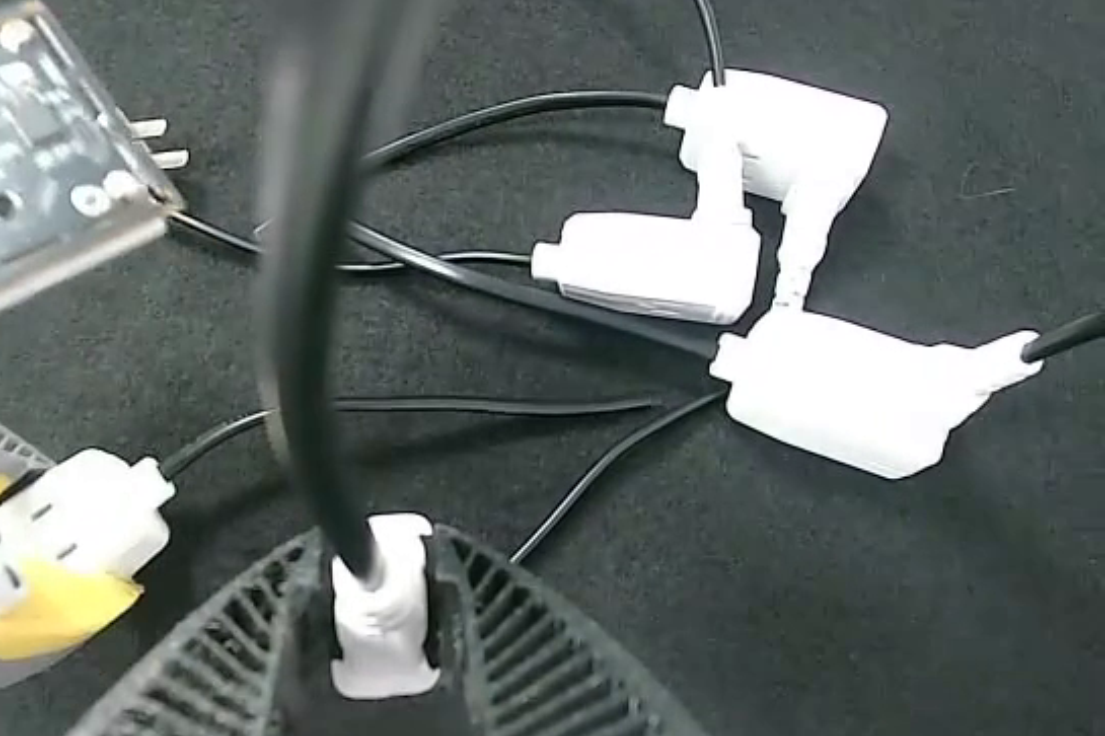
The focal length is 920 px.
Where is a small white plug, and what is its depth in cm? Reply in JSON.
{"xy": [378, 617], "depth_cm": 12.3}
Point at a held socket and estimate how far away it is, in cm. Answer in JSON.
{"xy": [61, 524], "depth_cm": 21.3}
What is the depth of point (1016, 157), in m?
0.26
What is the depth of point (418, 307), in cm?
25.7
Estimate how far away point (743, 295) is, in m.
0.23
